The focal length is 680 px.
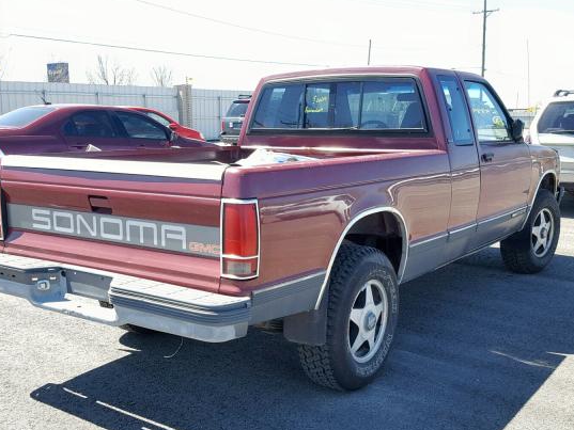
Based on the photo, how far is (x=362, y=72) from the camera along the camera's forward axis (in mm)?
5395

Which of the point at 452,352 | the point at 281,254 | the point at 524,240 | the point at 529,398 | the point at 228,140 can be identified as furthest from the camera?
the point at 228,140

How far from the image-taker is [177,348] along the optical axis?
15.8ft

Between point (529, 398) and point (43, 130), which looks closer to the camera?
point (529, 398)

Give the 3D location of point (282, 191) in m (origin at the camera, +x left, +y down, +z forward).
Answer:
(0.02, -0.11, 3.33)

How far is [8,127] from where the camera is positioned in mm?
9853

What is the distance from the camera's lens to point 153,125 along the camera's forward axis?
10.6 m

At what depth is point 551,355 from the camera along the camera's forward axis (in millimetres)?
4750

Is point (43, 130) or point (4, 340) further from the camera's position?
point (43, 130)

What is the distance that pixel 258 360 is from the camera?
4.60 meters

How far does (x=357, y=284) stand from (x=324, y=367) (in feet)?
1.68

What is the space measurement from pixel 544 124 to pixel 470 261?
385 centimetres

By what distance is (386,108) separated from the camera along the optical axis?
533 centimetres

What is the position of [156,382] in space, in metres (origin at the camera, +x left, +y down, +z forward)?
(0.81, 1.05, 4.20)

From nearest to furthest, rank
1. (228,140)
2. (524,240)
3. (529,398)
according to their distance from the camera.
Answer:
(529,398)
(524,240)
(228,140)

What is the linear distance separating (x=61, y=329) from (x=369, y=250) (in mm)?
2546

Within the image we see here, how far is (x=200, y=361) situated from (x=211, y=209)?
5.52 ft

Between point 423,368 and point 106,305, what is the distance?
2.09m

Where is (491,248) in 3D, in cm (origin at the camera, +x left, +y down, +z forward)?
(-247, 40, 833)

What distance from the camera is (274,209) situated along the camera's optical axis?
10.8 ft

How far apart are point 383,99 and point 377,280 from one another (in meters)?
1.72

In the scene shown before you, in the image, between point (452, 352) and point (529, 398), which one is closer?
point (529, 398)

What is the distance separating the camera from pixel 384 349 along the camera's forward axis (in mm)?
4307
